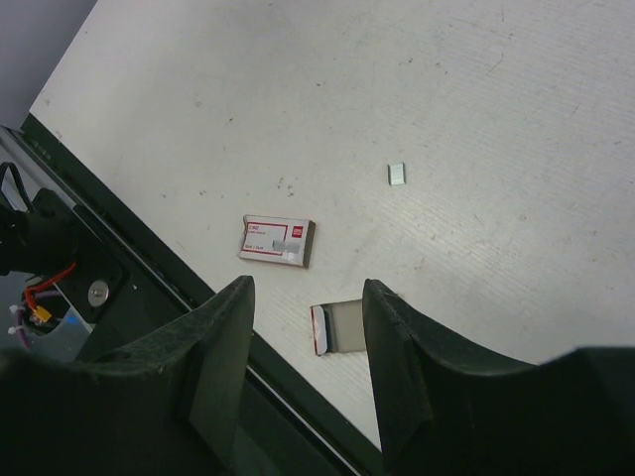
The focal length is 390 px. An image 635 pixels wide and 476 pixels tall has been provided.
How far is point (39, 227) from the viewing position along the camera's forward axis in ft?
1.285

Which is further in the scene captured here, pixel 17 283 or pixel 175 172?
pixel 17 283

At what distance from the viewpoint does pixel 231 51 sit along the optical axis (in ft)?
1.380

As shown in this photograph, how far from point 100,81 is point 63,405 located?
574 mm

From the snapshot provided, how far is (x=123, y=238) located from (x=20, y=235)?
0.092 metres

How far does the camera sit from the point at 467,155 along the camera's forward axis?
11.63 inches

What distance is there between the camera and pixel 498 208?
0.279m

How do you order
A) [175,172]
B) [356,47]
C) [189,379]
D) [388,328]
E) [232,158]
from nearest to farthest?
[189,379] < [388,328] < [356,47] < [232,158] < [175,172]

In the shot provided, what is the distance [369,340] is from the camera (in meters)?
0.133

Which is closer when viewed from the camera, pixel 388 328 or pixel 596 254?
pixel 388 328

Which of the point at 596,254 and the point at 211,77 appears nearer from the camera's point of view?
the point at 596,254

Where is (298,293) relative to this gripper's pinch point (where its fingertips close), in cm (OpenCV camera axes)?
(-1.2, 2.8, 17.8)

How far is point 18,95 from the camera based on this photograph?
22.92 inches

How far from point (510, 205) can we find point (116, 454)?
0.927ft

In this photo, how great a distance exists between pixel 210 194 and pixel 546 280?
29.7cm

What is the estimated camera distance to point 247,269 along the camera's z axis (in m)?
0.352

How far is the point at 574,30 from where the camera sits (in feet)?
0.931

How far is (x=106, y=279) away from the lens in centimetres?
40.6

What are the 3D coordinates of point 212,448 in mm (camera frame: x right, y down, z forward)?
(-24, 49, 90)

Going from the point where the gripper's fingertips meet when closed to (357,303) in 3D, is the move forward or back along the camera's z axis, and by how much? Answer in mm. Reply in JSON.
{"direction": "forward", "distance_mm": 152}

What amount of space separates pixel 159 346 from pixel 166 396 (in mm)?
22

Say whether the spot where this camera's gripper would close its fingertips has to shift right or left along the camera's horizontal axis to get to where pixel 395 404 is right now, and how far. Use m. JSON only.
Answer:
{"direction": "right", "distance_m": 0.022}

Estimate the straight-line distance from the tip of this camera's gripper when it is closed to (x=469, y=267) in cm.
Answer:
17.1

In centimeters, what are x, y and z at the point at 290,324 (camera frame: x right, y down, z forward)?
(-2.1, 7.3, 32.4)

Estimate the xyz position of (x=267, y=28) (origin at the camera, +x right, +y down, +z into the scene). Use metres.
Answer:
(-0.050, -0.218, 0.406)

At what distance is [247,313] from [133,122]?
0.411m

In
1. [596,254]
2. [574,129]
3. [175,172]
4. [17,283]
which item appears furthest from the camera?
[17,283]
